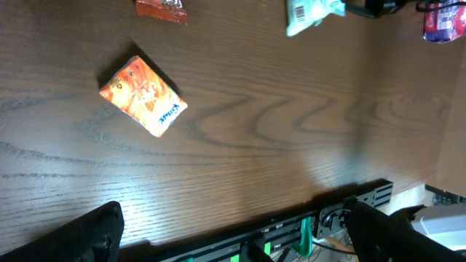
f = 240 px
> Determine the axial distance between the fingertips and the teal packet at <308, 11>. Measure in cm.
31.9 cm
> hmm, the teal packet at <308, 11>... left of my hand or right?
Right
